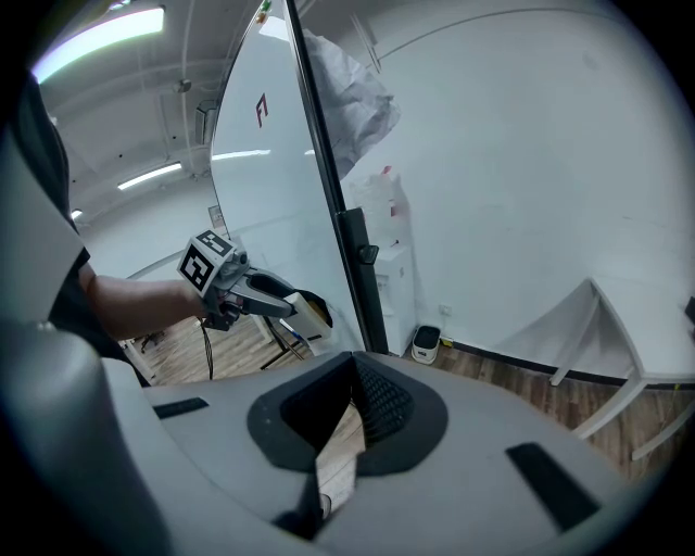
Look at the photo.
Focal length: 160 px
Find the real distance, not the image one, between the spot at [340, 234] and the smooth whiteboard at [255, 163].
About 31.8 cm apart.
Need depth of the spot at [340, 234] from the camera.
About 19.6 cm.
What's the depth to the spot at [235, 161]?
The spot at [235, 161] sits about 40.7 cm away.
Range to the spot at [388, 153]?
About 91.1 cm from the camera.
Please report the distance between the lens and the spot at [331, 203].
It's roughly 19.9 cm from the lens.
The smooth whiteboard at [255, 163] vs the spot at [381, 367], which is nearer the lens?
The spot at [381, 367], it seems.
